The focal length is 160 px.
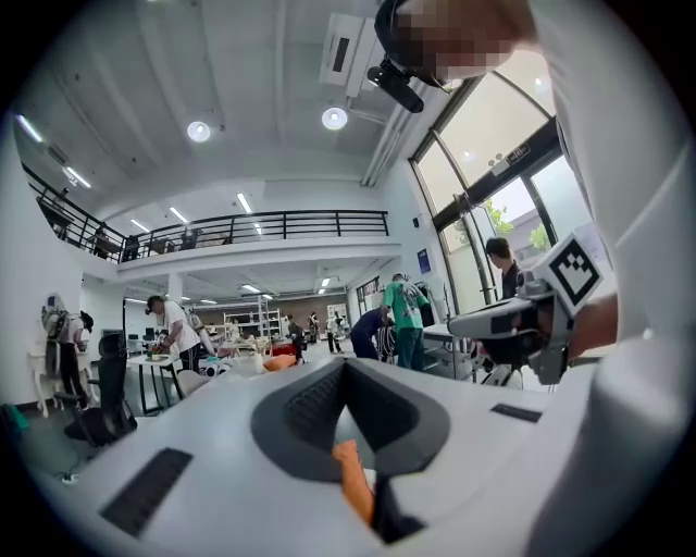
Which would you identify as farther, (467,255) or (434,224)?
(434,224)

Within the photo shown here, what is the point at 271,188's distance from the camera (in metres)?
3.863

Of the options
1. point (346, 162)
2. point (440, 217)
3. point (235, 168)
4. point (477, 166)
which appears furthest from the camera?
point (346, 162)

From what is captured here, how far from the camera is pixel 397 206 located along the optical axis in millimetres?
3756

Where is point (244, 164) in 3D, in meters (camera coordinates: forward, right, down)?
(3.470, -2.788, -3.092)

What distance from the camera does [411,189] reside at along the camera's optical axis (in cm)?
318.7

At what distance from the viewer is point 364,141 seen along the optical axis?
151.81 inches

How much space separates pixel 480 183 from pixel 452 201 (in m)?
0.629

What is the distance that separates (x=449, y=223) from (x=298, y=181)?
154.10 inches

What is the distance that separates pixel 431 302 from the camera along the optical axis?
8.939 ft

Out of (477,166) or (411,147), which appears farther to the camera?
(411,147)

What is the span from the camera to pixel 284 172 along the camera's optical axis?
3747 mm

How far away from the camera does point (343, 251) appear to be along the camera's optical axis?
353.9cm

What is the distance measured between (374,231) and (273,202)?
8.967ft

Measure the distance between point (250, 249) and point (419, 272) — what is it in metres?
3.482

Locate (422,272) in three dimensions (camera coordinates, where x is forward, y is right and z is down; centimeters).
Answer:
(312.7, 151.0, -13.0)

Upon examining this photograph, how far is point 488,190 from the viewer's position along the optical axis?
71.88 inches
